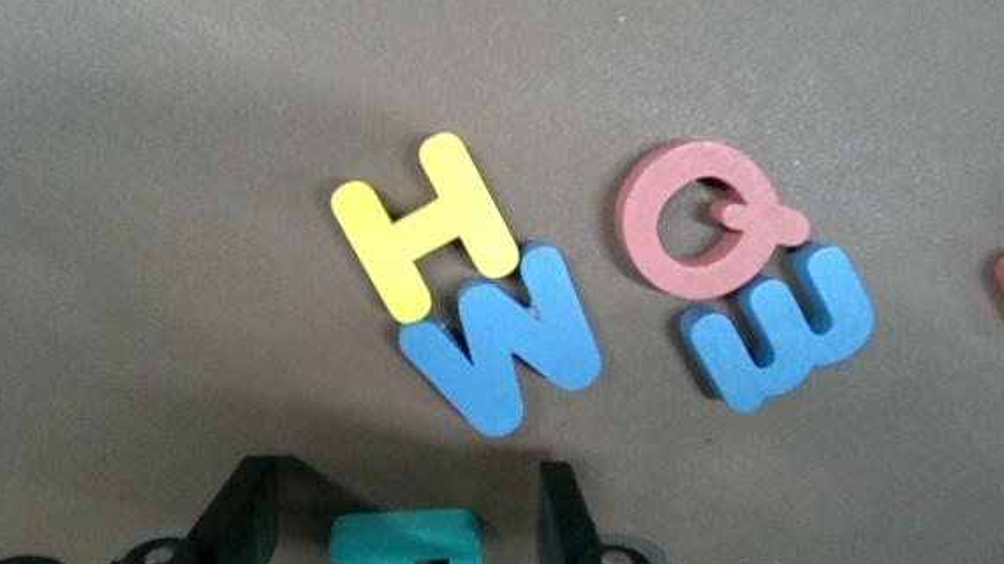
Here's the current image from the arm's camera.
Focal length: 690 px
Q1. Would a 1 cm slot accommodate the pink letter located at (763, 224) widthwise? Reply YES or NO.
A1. NO

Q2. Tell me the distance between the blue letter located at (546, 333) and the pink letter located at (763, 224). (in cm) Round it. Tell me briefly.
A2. Somewhere around 5 cm.

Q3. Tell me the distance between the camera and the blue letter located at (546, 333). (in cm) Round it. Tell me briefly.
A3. 14 cm, roughly.

